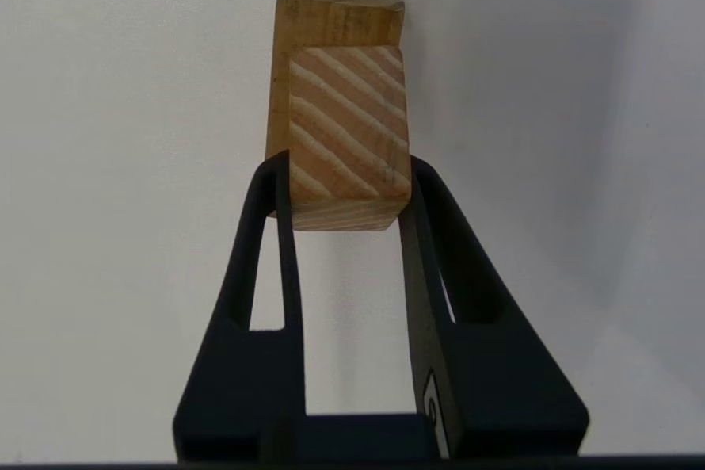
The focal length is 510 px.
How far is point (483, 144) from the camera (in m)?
0.168
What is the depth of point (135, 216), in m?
0.210
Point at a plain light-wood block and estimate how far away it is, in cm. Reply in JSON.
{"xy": [351, 185], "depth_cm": 10.1}
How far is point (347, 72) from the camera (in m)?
0.107
